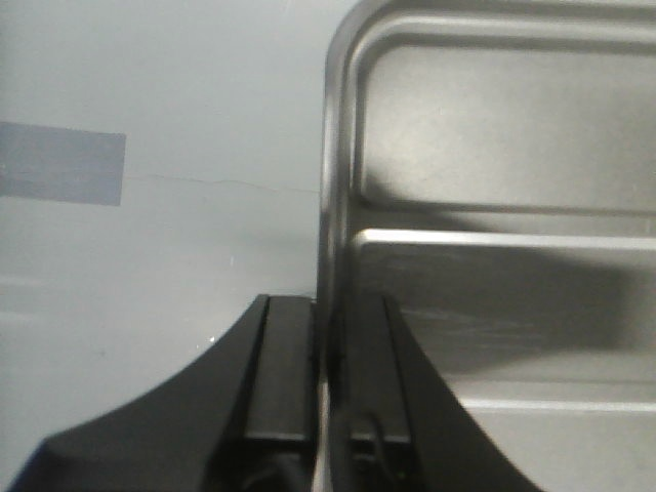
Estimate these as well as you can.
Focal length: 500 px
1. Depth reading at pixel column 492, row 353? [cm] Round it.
14 cm
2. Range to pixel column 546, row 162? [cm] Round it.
13 cm
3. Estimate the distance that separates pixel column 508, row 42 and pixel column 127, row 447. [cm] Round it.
12 cm
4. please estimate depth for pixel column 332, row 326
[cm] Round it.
11 cm
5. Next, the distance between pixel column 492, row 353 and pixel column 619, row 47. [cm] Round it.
8 cm
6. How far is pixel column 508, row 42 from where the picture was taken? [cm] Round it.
12 cm
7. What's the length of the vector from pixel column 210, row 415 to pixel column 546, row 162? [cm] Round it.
10 cm
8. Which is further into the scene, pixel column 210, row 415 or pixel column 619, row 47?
Pixel column 619, row 47
